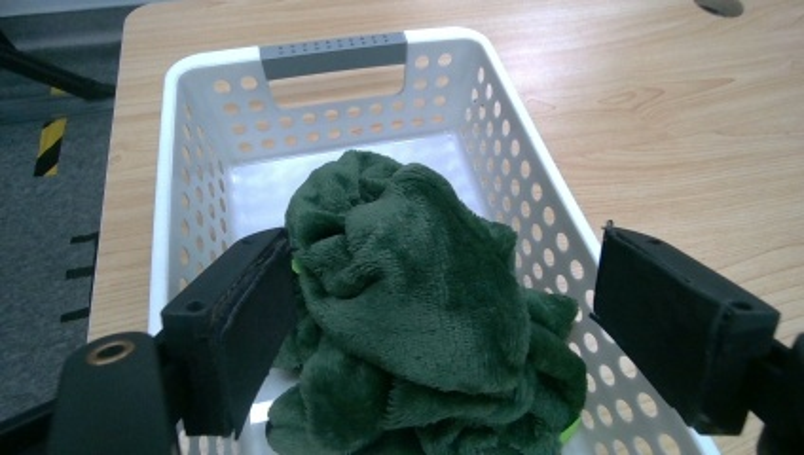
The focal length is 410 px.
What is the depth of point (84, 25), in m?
1.19
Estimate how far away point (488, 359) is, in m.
0.13
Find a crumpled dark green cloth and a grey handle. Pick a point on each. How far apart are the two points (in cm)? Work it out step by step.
Crumpled dark green cloth: pixel (418, 313), depth ≈ 13.5 cm
Grey handle: pixel (332, 54), depth ≈ 22.2 cm
Gap in the image plane ≈ 12.9 cm
Depth gap = 22.2 − 13.5 = 8.7 cm
Distance = √(gap in the image plane² + depth gap²) = √(12.9² + 8.7²) = 15.6 cm
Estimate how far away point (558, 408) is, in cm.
18.5
